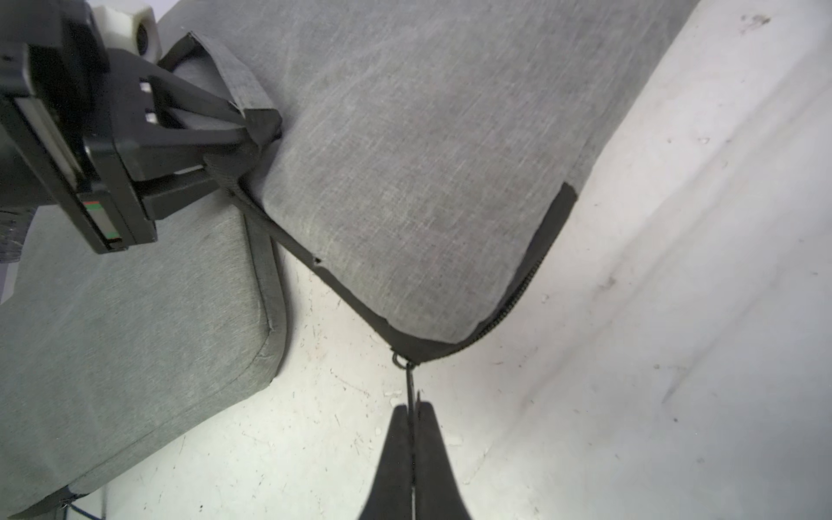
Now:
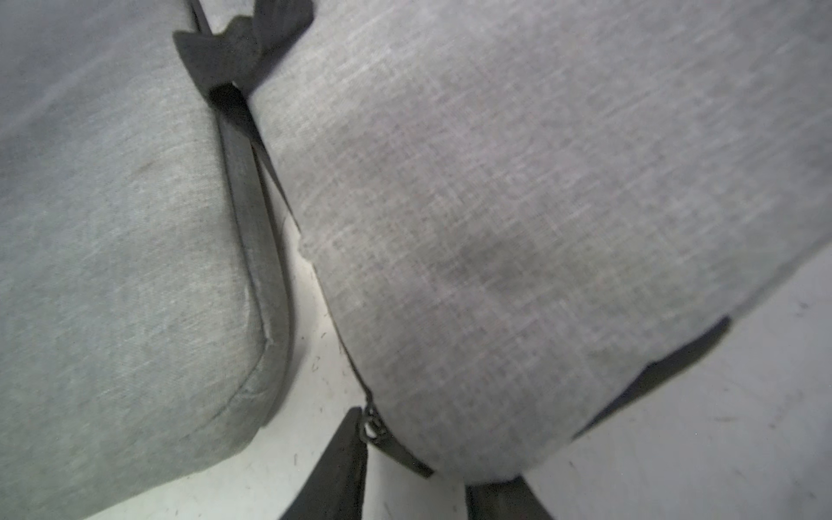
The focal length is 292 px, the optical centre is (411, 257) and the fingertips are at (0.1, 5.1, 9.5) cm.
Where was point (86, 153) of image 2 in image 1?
[177, 229]
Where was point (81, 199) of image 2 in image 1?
[177, 257]
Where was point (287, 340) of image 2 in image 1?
[282, 328]
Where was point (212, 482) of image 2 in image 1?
[254, 408]
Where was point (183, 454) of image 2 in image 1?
[236, 388]
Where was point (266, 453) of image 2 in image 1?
[279, 392]
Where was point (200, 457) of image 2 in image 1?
[243, 390]
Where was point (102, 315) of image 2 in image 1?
[193, 320]
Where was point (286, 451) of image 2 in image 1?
[288, 390]
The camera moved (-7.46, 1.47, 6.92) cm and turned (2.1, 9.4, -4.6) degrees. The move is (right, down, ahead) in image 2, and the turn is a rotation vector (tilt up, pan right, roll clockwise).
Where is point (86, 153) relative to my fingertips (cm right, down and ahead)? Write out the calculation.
Same point in image 1: (177, 229)
Lens distortion: small
Corrected for the turn = (177, 229) rotated by (-2.1, -9.4, 4.6) degrees = (90, 212)
Shift in y = 212 - 153 = 59 px
Pixels from centre = 212 - 257 = -45 px
Depth = (focal length × move down - pixels from centre × move ahead) / shift = (292 × 1.47 - (-45) × 6.92) / 59 = (429.24 - (-311.4)) / 59 = 740.64 / 59 = 12.6 cm
Right of the camera ≈ -14.1 cm
Down from the camera ≈ -4.2 cm
Offset = (right, down, depth) - fingertips = (-14.1, -4.2, 12.6) - (0.1, 5.1, 9.5) = (-14.2, -9.3, 3.1) cm
Would closing now pinch that exact spot? no
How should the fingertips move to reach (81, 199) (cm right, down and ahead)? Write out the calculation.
Same point in image 1: (177, 257)
Lens distortion: small, but non-square pixels can throw off triangulation
Estimated depth ≈ 12.3 cm
Right of the camera ≈ -14.0 cm
Down from the camera ≈ -2.3 cm
Offset = (right, down, depth) - fingertips = (-14.0, -2.3, 12.3) - (0.1, 5.1, 9.5) = (-14.1, -7.4, 2.8) cm
Would closing now pinch that exact spot? no
